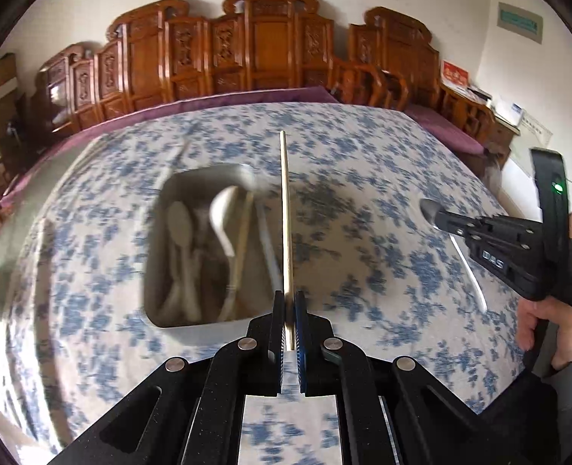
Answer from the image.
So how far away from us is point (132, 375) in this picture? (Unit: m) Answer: ~0.163 m
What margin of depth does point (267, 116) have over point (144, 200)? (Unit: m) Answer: ~0.219 m
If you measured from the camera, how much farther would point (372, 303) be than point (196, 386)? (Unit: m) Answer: ~0.172 m
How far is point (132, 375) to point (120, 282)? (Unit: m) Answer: ~0.118 m
